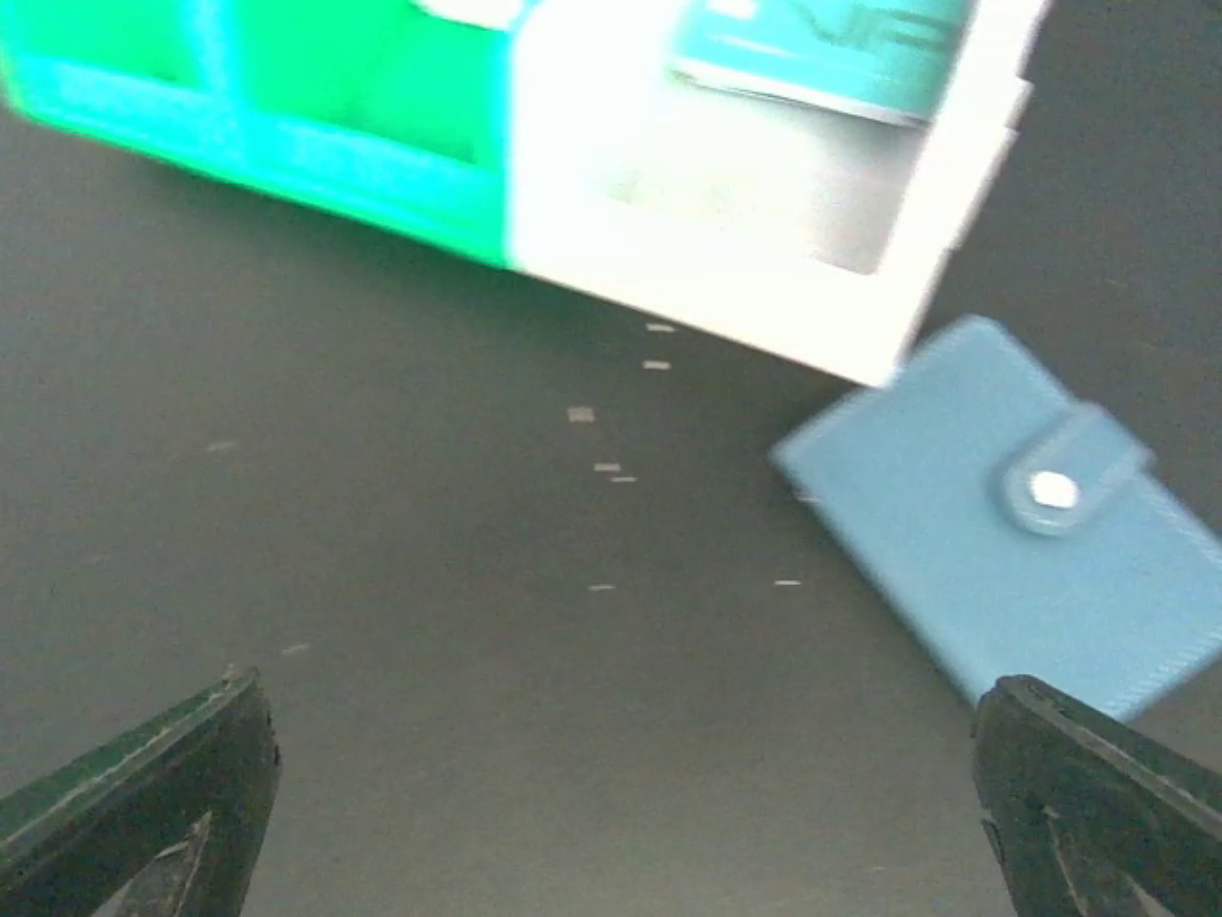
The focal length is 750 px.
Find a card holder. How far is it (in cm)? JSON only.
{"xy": [995, 501], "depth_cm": 20.6}
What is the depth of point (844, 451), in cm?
22.0
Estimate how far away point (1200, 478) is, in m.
0.21
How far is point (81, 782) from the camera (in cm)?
6.7
